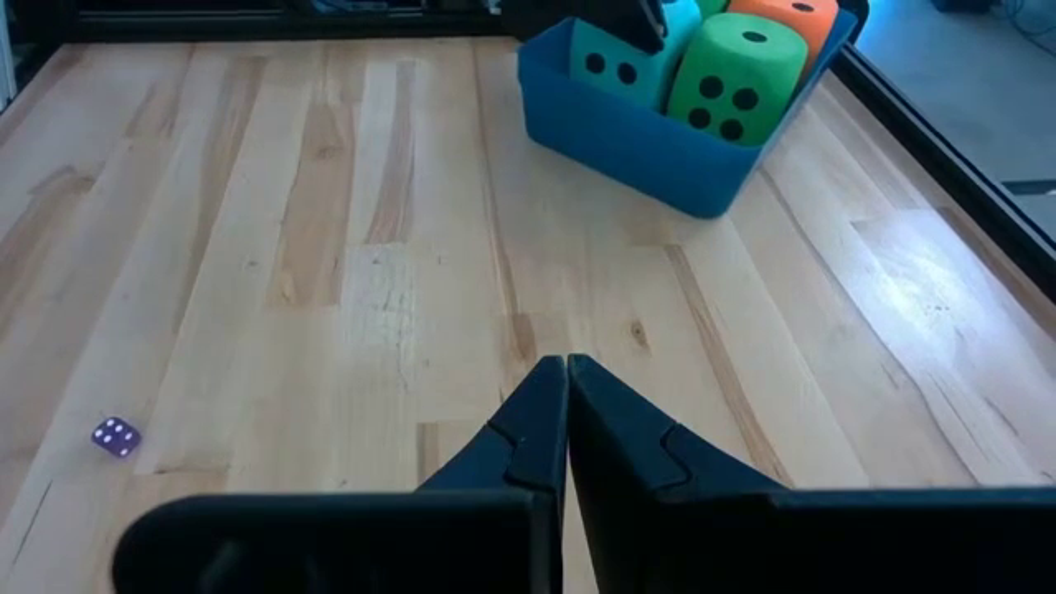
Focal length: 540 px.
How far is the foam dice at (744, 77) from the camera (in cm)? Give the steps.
Actual size ≈ 7.6 cm
Endpoints: (686, 55), (790, 96)
Size in the image = √((790 - 686)² + (96 - 55)²) = 112 px
Depth = focal length · actual size / size in the image = 540 · 7.6 / 112 = 36.6 cm
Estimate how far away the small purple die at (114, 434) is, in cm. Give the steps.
Actual size ≈ 1.8 cm
Endpoints: (100, 425), (134, 447)
Size in the image = √((134 - 100)² + (447 - 425)²) = 40 px
Depth = focal length · actual size / size in the image = 540 · 1.8 / 40 = 24.3 cm
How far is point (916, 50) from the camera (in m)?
2.41
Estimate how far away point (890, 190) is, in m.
0.41
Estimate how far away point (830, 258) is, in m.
0.36
